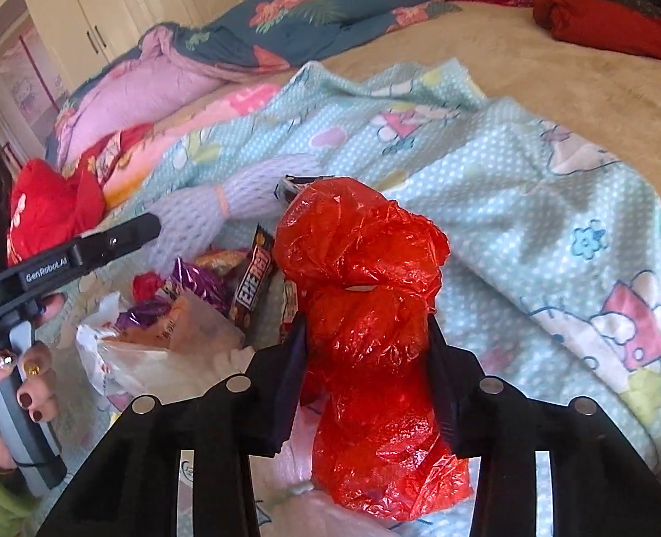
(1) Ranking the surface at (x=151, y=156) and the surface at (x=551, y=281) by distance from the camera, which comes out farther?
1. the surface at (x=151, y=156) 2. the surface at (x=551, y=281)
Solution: 1. the surface at (x=151, y=156)
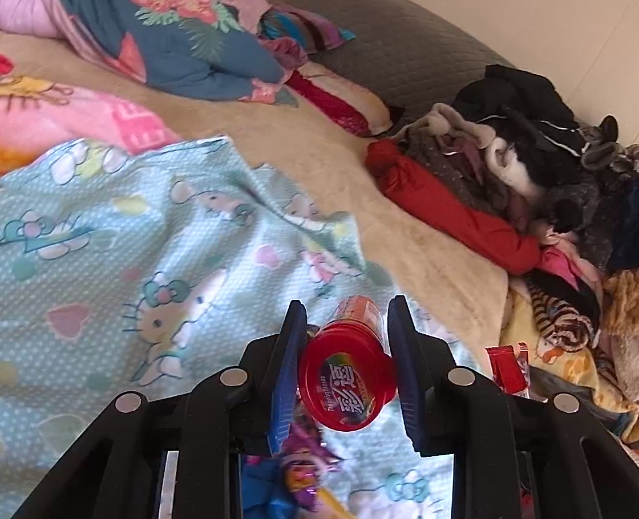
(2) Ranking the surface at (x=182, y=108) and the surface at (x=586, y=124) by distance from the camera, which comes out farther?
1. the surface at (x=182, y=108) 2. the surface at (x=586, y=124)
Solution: 2. the surface at (x=586, y=124)
